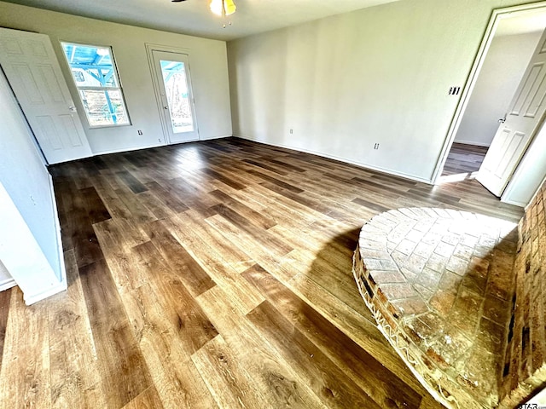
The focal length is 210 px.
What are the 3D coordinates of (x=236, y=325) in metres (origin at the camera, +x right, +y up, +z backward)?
(-0.22, -0.74, -1.28)

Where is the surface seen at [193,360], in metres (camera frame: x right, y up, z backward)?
(-0.42, -0.82, -1.10)

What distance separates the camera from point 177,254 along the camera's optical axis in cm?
185

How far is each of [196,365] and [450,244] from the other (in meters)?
1.94

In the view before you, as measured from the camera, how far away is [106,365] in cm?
108

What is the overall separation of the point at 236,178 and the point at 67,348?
270 centimetres

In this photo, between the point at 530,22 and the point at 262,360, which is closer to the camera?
the point at 262,360

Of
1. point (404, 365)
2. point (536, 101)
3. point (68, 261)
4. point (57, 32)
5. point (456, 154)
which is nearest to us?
point (404, 365)

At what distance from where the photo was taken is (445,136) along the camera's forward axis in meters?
3.06

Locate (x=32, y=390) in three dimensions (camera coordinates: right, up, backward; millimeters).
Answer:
(-1121, -870, -981)

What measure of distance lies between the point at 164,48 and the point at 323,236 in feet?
18.0

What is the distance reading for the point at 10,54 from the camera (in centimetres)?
324

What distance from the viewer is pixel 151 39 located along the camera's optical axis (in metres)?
4.53

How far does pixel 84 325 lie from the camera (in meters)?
1.27

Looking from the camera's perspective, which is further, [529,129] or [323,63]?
[323,63]

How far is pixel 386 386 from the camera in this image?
39.9 inches

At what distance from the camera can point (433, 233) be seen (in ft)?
5.83

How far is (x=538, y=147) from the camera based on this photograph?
2441mm

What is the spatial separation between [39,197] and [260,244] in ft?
6.95

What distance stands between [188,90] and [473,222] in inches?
242

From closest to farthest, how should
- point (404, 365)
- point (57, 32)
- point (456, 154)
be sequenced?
point (404, 365), point (57, 32), point (456, 154)

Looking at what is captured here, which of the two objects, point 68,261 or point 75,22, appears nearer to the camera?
point 68,261

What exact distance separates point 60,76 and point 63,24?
861mm
